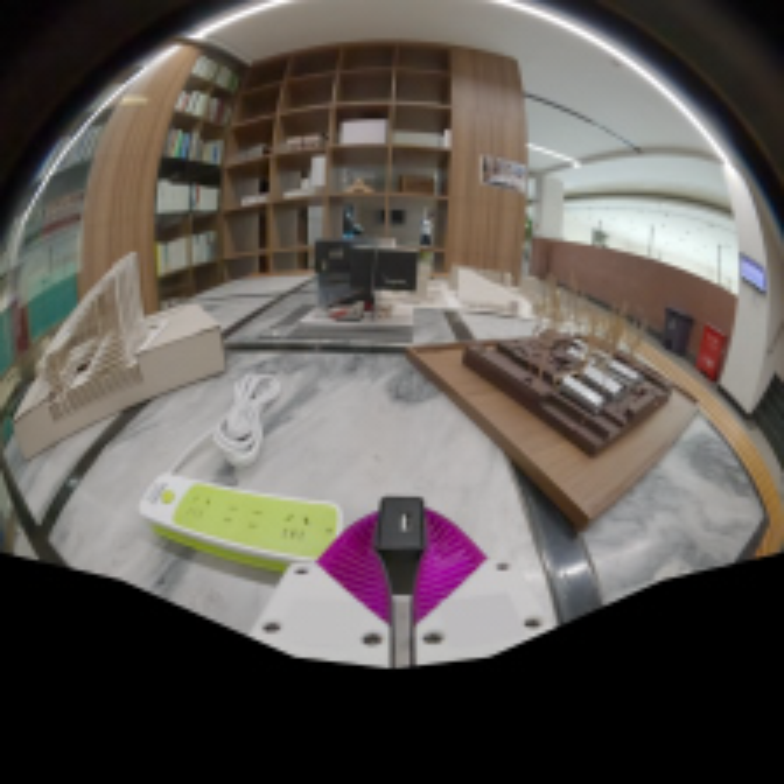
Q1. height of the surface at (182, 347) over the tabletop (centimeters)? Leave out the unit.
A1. 7

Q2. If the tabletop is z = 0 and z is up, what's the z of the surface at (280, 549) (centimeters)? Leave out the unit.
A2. 3

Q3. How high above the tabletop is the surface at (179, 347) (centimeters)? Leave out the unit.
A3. 7

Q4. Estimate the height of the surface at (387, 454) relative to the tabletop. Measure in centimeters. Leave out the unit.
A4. 0

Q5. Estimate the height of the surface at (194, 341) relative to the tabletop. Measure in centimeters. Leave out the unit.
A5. 7

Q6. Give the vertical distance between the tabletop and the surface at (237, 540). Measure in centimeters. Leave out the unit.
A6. 3

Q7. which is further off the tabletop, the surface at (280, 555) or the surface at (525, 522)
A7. surface at (280, 555)

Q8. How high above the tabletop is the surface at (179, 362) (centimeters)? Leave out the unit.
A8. 4

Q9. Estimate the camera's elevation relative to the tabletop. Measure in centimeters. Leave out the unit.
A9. 22

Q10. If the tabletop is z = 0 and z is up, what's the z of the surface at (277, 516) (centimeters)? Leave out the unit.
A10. 3

